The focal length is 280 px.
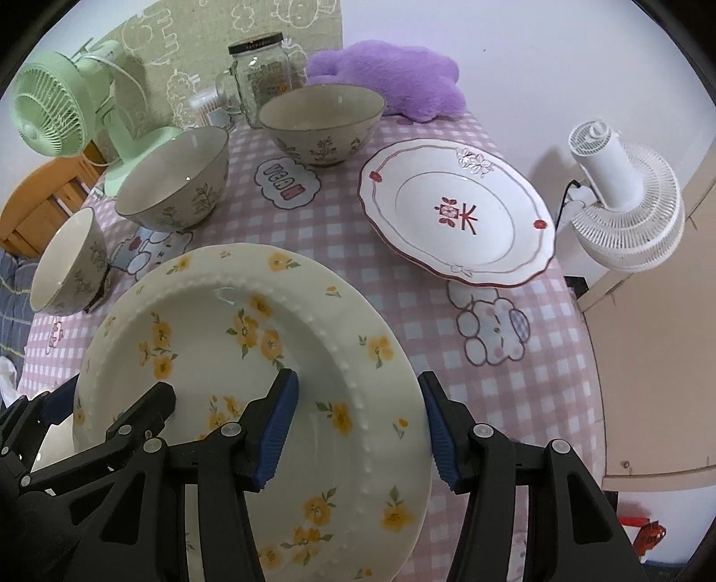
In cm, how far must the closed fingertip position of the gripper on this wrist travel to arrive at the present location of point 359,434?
3.2

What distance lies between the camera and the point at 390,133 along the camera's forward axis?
29.9 centimetres

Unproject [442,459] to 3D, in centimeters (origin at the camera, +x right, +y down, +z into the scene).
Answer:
(2.9, 5.1, 7.9)

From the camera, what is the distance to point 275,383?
10.9 cm

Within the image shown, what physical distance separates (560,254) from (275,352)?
1.075 m

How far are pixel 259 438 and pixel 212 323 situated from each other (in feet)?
0.278

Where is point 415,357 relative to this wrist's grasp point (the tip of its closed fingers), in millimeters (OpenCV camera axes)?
(39, -3, 52)

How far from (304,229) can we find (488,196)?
0.183m

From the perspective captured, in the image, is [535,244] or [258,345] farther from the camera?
[535,244]

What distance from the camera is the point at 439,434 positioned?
86mm

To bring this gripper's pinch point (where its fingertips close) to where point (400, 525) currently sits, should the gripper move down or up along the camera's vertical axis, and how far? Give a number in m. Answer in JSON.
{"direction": "down", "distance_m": 0.047}

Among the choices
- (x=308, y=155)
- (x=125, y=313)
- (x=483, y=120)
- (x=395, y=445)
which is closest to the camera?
(x=395, y=445)

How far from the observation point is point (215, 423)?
122 millimetres

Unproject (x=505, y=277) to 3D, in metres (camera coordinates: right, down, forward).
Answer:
(0.104, -0.020, 0.171)

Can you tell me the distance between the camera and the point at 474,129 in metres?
0.313

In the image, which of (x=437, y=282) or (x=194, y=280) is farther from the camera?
(x=437, y=282)

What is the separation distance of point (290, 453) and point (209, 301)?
0.092 m

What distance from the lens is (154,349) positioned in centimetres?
13.2

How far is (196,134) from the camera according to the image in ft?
0.695

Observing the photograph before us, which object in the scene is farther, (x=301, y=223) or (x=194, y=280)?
(x=301, y=223)

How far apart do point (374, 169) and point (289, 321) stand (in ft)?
0.534

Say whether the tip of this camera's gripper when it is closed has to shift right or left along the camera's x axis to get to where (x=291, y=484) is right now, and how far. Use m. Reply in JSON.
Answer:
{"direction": "left", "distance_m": 0.033}

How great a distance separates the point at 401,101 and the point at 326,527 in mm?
427

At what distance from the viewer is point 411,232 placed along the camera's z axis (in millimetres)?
225

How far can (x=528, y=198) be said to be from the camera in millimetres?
213

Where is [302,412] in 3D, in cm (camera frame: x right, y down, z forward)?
(-2.5, 5.0, 12.3)

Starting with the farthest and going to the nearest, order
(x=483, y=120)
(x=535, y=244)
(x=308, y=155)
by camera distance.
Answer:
(x=483, y=120), (x=308, y=155), (x=535, y=244)
